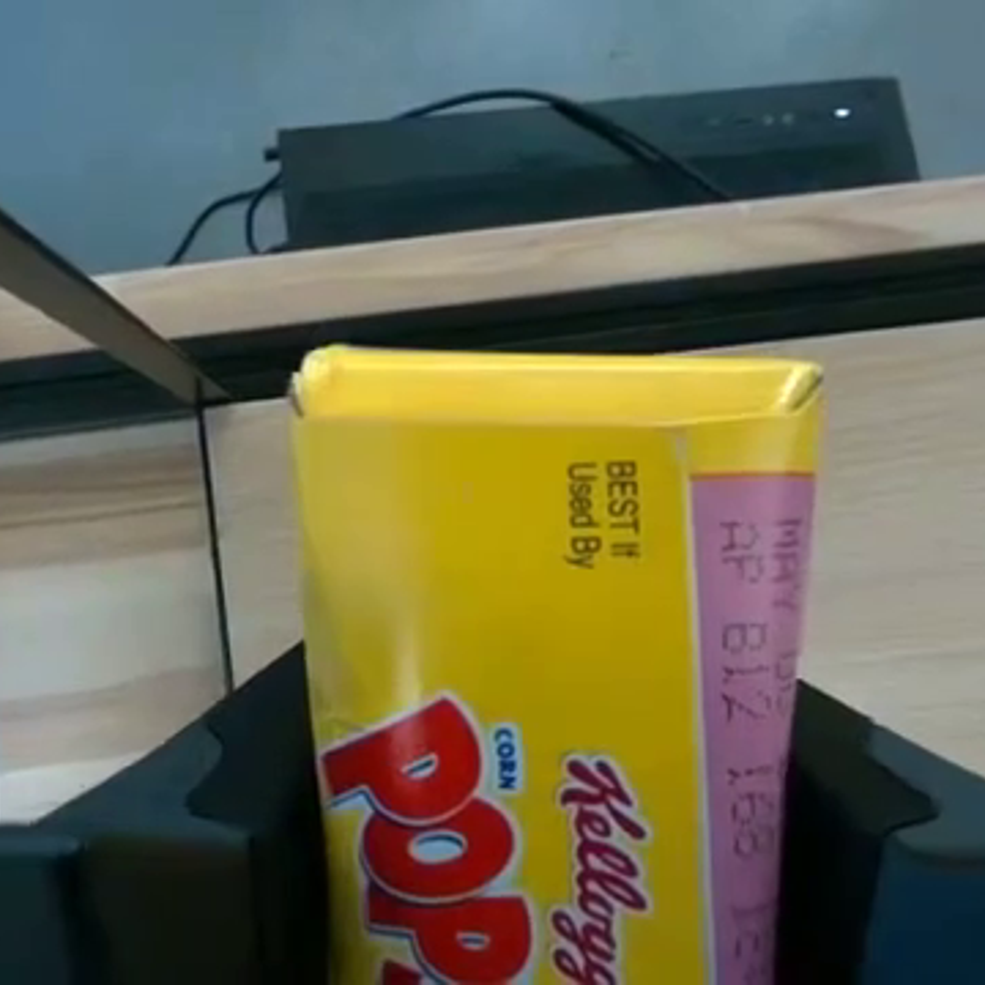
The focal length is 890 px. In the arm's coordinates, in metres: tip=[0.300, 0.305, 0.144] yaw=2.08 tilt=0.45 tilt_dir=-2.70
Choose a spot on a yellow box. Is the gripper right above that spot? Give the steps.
Yellow box: at (559, 496)
Spot straight below the gripper: (522, 654)
Gap right in the picture ≈ -0.002 m
Gap up in the picture ≈ 0.014 m
Picture right, in the arm's axes = (cos(yaw), sin(yaw)) = (cos(2.08), sin(2.08)) = (-0.487, 0.873)
Picture up, in the arm's axes = (-sin(yaw), cos(yaw)) = (-0.873, -0.487)
Move = gap right * picture right + gap up * picture up = -0.002 * (-0.487, 0.873) + 0.014 * (-0.873, -0.487) = (-0.011, -0.009) m
Target = tip + move = (0.300, 0.305) + (-0.011, -0.009) = (0.289, 0.296) m
Length of the move = sqrt((-0.011)^2 + (-0.009)^2) = 0.014 m
Lined up (within 0.02 m)? 0.014 < 0.02, so yes
